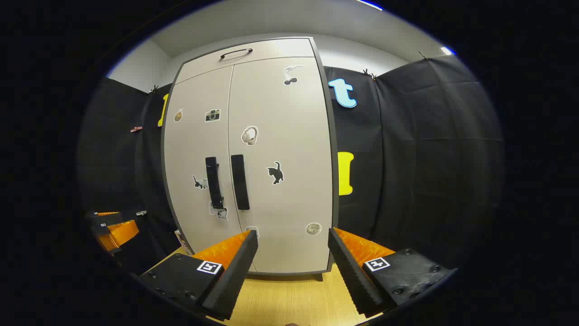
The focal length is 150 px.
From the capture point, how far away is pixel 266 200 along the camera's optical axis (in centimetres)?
34.6

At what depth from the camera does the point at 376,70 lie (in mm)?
863

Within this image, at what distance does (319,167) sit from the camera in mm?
335

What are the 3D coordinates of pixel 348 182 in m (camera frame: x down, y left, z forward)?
(0.113, -0.359, 0.839)

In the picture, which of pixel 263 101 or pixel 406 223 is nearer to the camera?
pixel 263 101

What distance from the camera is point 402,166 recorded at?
698mm

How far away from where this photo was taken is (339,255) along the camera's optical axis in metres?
0.095

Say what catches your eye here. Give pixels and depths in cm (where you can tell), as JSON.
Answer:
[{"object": "beige double-door shoe cabinet", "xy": [276, 203], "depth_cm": 34.8}, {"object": "wooden table", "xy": [289, 299]}]

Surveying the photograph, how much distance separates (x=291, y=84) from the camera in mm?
311

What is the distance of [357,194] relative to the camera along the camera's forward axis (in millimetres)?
876

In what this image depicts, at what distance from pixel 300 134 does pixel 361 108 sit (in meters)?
0.775

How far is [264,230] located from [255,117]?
334 mm

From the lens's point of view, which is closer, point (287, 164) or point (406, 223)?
point (287, 164)

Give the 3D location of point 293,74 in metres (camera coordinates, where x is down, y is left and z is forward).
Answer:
(-0.275, -0.008, 0.308)

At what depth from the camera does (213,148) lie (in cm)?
34.5

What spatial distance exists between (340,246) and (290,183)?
246mm

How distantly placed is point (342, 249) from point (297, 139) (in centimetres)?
27.3
